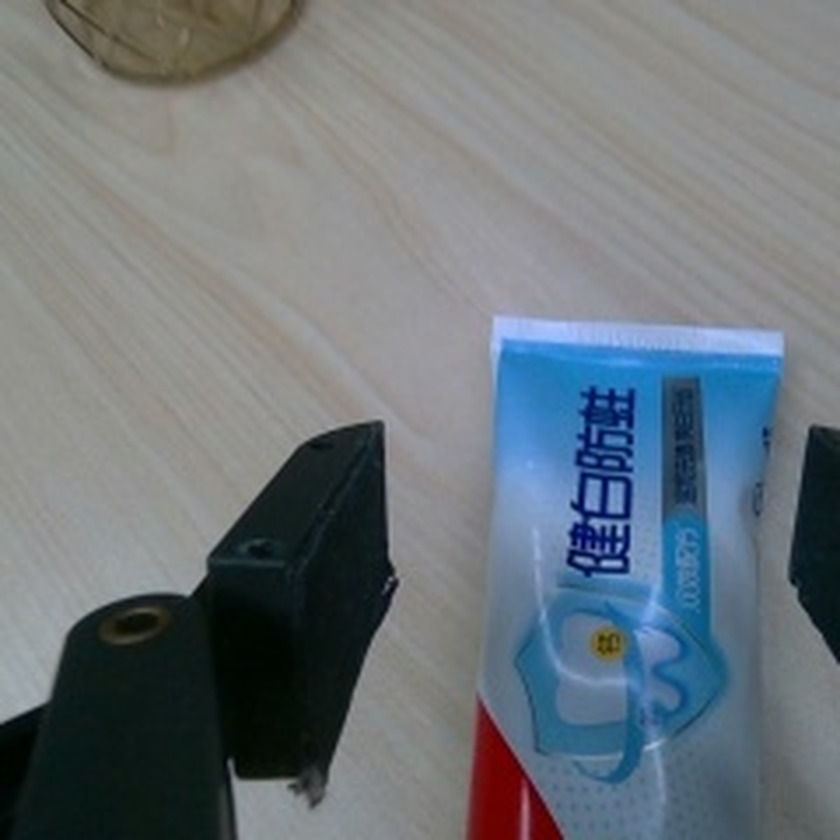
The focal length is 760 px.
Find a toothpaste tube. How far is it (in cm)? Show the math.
Position in the image: (638, 533)
Edge pixels: (492, 578), (754, 591)
Apparent span = √((754 − 492)² + (591 − 578)²) = 262 px
Actual span ≈ 4.6 cm
Depth = focal length × actual span ÷ apparent span = 760 × 4.6 ÷ 262 = 13.3 cm
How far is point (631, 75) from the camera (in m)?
0.202
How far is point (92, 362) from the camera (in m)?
0.175
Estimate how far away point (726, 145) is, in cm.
18.9
